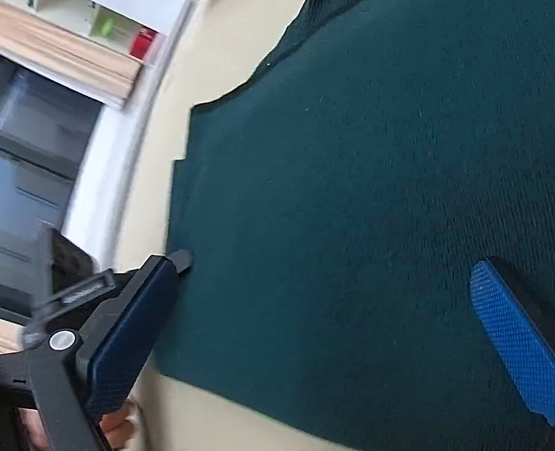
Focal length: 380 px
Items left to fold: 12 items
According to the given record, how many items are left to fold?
There are 12 items left to fold.
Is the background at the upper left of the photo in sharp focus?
No, the background at the upper left is blurred.
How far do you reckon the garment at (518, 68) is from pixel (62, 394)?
Best guess: 15.4 cm.
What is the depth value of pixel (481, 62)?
Roughly 11.3 cm.
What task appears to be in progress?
Handling or folding a garment
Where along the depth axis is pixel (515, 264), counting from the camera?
9.5 cm from the camera.
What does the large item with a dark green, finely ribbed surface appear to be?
It appears to be a piece of clothing.
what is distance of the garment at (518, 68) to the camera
Close to 10.0 cm.
